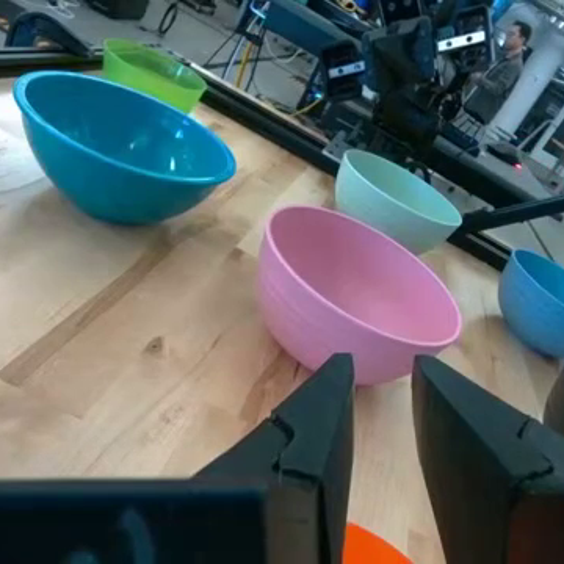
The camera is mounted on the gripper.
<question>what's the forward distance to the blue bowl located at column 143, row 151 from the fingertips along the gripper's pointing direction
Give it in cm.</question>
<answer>32.3 cm</answer>
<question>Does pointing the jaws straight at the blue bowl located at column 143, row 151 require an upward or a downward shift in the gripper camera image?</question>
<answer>Up</answer>
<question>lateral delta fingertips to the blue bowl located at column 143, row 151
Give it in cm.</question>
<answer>16.8 cm left</answer>
